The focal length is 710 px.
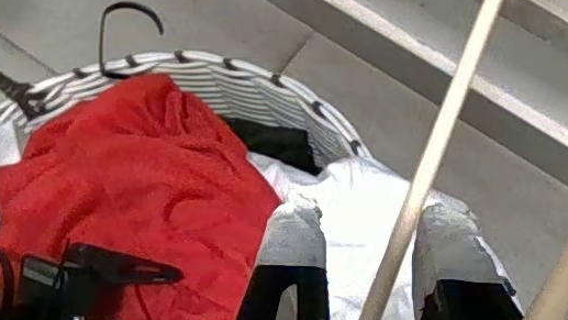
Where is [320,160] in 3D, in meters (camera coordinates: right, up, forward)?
(0.031, -0.001, 0.607)

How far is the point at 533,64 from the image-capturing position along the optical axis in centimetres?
80.7

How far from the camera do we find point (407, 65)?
0.944 meters

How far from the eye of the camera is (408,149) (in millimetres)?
932

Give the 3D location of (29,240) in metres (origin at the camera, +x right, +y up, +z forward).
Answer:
(-0.163, -0.052, 0.459)

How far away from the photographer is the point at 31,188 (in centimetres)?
47.0

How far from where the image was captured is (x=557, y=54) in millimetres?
765

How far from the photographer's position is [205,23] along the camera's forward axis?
1.037 metres

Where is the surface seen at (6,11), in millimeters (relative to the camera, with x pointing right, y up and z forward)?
(-397, 209, 1069)

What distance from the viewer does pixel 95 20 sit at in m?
1.051

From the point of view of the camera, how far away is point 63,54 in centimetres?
102.8

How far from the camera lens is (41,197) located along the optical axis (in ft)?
1.533

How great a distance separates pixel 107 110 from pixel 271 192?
0.420 feet

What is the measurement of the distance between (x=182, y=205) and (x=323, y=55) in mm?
558
